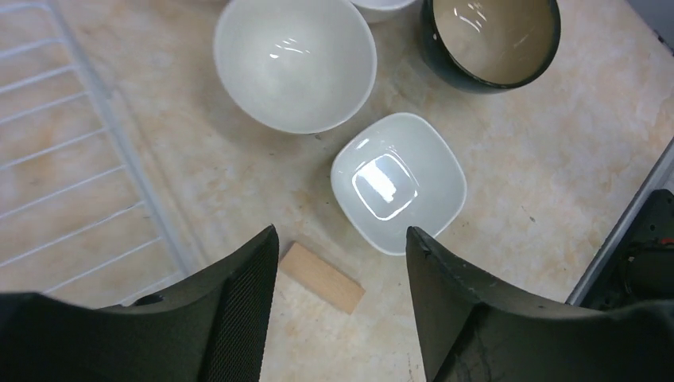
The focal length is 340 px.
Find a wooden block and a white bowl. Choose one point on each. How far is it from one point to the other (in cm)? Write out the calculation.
Wooden block: pixel (303, 266), depth ≈ 28.8 cm
White bowl: pixel (399, 179), depth ≈ 32.5 cm
Offset across the image ≈ 11.4 cm
Depth offset = 32.5 − 28.8 = 3.7 cm
Distance = √(offset across the image² + depth offset²) = √(11.4² + 3.7²) = 12.0 cm
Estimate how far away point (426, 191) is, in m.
0.327
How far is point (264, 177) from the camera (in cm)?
29.9
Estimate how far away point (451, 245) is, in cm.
33.3
